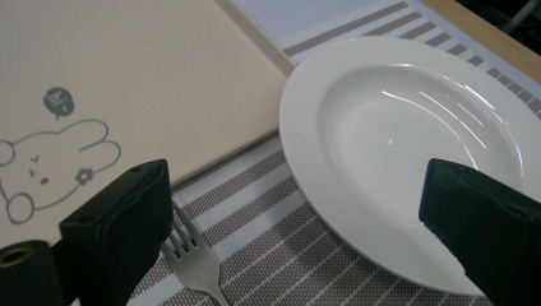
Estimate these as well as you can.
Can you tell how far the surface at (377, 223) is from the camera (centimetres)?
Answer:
The camera is 16.7 cm from the surface at (377, 223).
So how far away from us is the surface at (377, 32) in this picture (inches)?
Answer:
12.5 in or so.
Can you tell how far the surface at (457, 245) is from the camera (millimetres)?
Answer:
It's roughly 78 mm from the lens.
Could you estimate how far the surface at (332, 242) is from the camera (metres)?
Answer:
Maybe 0.186 m.
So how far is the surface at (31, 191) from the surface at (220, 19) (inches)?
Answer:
8.8 in or so.
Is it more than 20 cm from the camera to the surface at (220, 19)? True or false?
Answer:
true
